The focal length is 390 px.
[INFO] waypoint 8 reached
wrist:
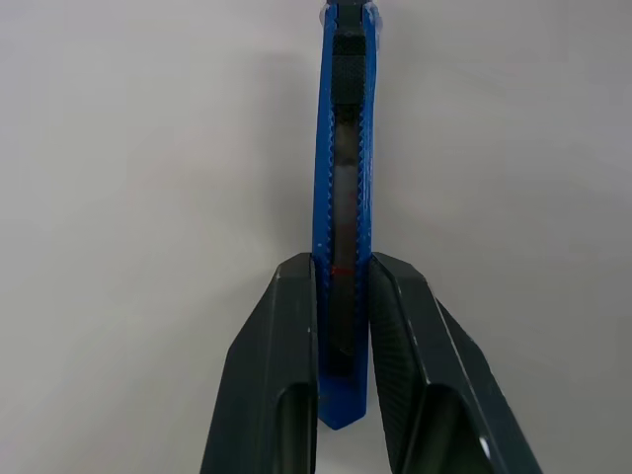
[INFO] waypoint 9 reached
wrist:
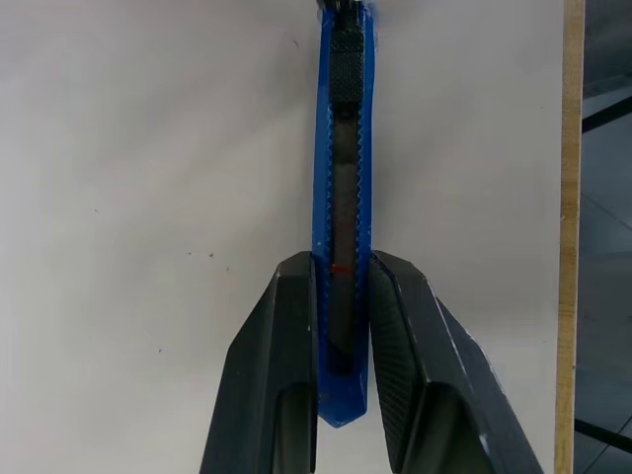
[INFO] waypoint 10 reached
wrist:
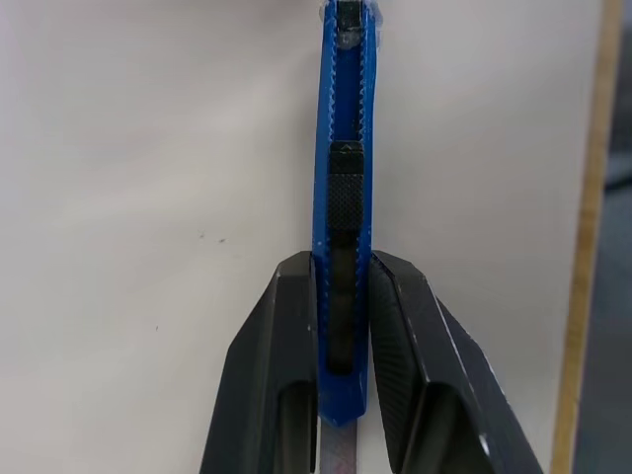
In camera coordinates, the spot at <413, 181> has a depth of 10 cm.
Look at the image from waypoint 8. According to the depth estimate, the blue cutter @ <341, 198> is 9 cm from the camera.
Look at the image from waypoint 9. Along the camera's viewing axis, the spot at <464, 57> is 10 cm out.
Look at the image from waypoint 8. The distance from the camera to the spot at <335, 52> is 10 cm.
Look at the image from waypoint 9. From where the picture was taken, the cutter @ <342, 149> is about 9 cm away.
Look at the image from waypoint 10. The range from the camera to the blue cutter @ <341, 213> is 9 cm.
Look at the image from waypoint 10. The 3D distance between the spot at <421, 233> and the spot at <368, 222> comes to 2 cm.
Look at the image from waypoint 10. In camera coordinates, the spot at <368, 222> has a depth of 9 cm.
